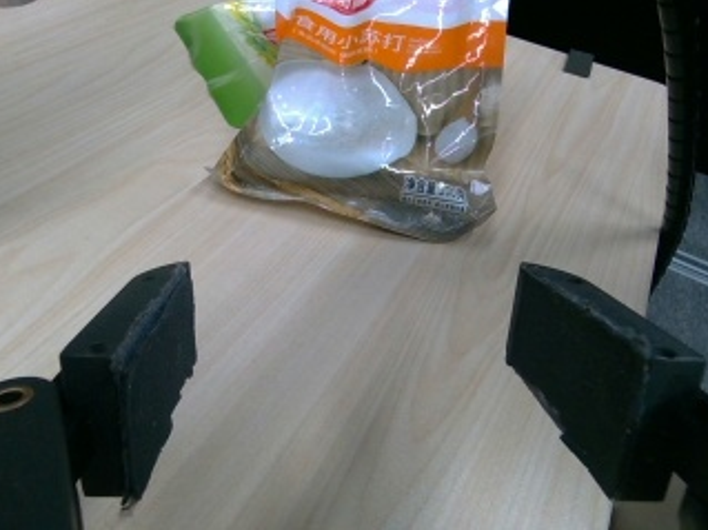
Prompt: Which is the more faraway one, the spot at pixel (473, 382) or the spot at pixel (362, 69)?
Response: The spot at pixel (362, 69)

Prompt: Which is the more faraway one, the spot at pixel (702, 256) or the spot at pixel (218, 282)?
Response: The spot at pixel (702, 256)

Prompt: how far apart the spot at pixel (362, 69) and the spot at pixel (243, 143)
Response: Approximately 0.087 m

